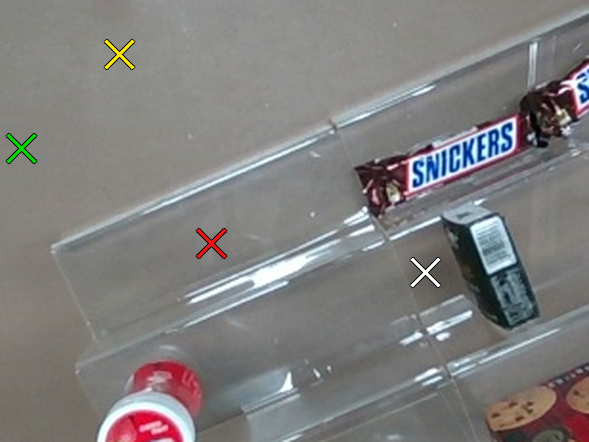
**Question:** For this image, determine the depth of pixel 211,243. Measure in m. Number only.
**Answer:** 0.579

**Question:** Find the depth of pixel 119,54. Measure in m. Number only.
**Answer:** 0.564

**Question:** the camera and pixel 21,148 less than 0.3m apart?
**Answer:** Nope.

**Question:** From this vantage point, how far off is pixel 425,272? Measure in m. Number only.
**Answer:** 0.593

